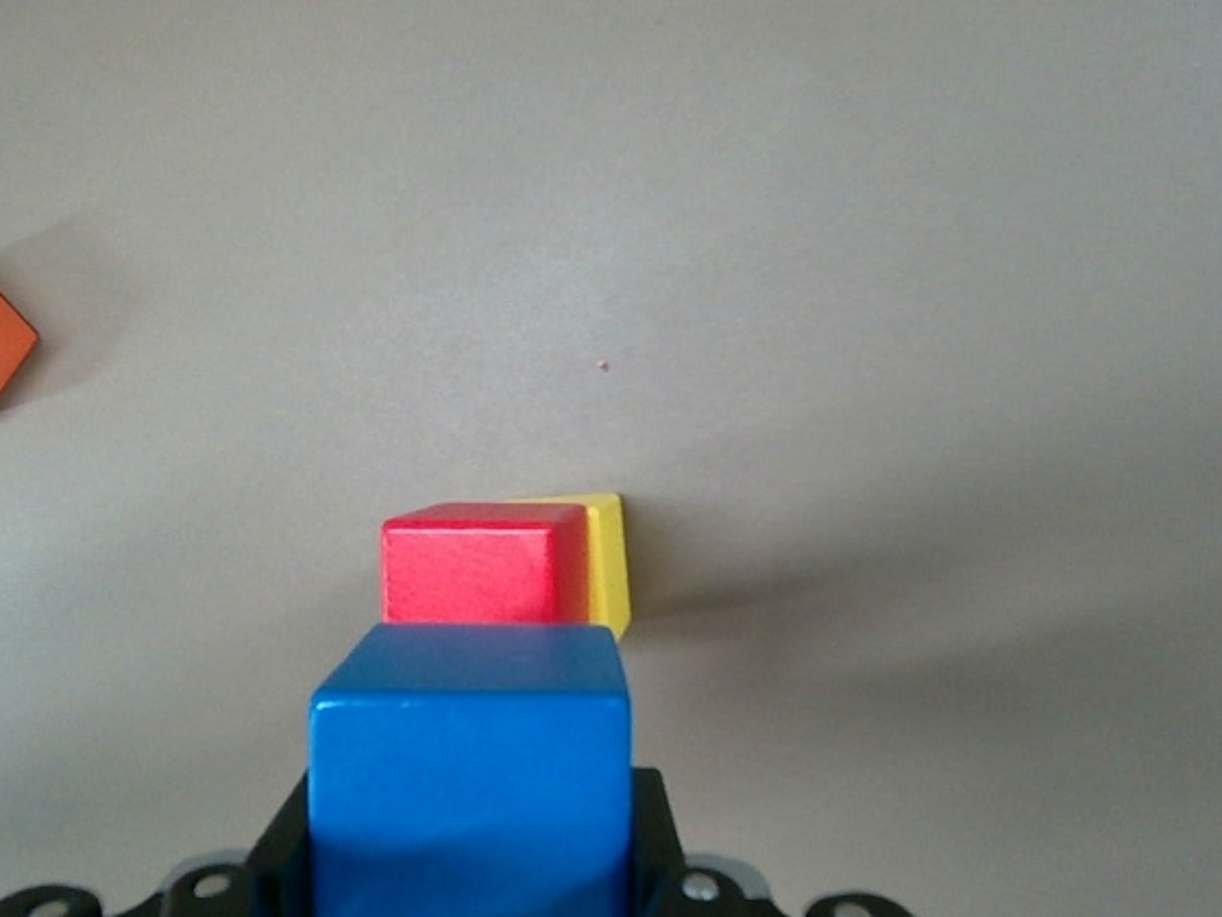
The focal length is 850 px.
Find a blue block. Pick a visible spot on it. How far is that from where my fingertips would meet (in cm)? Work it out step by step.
Where the fingertips would meet: pixel (488, 815), depth ≈ 16.4 cm
Blue block: pixel (467, 800), depth ≈ 12.9 cm
Forward = object depth - fingertip depth = 12.9 - 16.4 = -3.5 cm
Right of the fingertips ≈ -0.1 cm
Down from the fingertips ≈ -1.5 cm
Straight-line distance = sqrt(forward^2 + right^2 + down^2) = sqrt((-3.5)^2 + (-0.1)^2 + (-1.5)^2) = 3.8 cm
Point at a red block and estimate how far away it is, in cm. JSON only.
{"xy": [462, 560], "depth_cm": 18.4}
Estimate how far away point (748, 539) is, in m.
0.307
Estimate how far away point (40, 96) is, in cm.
35.8
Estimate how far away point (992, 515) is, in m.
0.287
